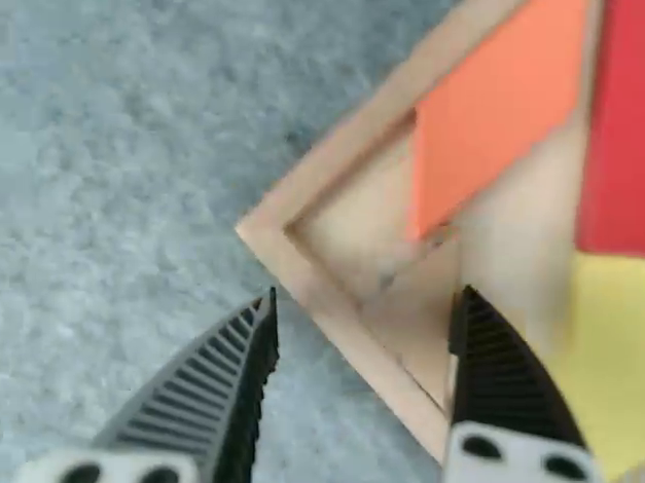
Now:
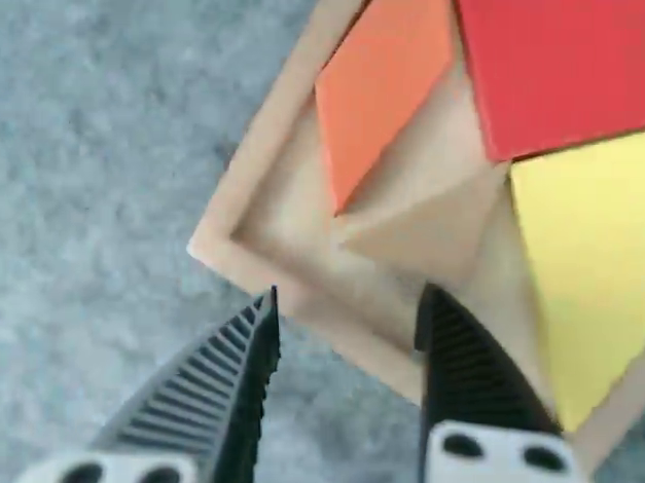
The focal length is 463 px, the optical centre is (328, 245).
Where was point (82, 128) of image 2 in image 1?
[141, 111]
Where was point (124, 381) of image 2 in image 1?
hidden
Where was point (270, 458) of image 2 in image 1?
[342, 457]
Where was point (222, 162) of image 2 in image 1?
[295, 149]
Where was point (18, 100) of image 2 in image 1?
[68, 80]
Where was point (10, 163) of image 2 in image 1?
[61, 149]
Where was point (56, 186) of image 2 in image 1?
[112, 174]
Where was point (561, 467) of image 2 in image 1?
on the gripper
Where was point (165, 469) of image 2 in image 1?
on the gripper
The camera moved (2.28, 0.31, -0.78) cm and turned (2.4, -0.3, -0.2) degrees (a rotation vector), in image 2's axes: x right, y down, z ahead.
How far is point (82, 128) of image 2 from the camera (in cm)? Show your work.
Same point in image 1: (141, 111)
Lens distortion: small
Corrected for the turn = (141, 111) rotated by (-2.4, 0.3, 0.2) degrees = (146, 131)
Shift in x = 146 − 82 = 64 px
Pixels from centre = 146 − 328 = -182 px
Depth = (focal length × move right − pixels from centre × move ahead) / shift = (463 × 2.28 − (-182) × (-0.78)) / 64 = (1055.64 − 141.96) / 64 = 913.68 / 64 = 14.3 cm
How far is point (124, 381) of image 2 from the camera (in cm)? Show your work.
Same point in image 1: hidden, so can't triangulate
Depth ≈ 15.0 cm
